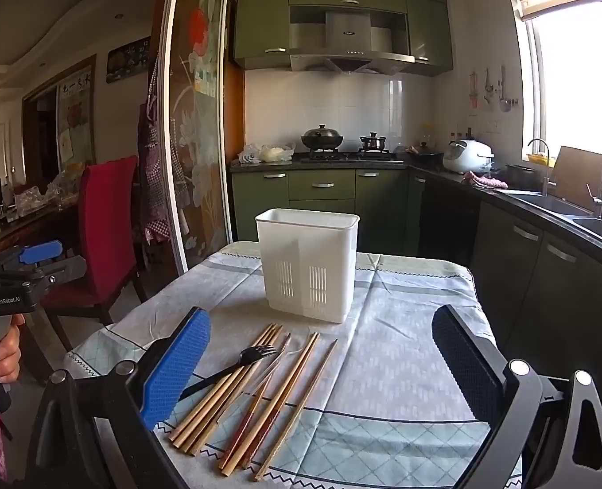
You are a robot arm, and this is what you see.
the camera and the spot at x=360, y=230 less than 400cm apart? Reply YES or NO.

YES

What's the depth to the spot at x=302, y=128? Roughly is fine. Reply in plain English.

In this image, the depth of the spot at x=302, y=128 is roughly 221cm.

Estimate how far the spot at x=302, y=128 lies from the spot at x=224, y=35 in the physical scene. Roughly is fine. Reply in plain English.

The distance separating the spot at x=224, y=35 and the spot at x=302, y=128 is roughly 106cm.

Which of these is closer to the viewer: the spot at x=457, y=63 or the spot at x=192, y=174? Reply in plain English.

Out of the spot at x=457, y=63 and the spot at x=192, y=174, closest to the camera is the spot at x=192, y=174.

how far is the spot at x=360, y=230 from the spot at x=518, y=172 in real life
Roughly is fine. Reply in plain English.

The spot at x=518, y=172 and the spot at x=360, y=230 sit about 119cm from each other.

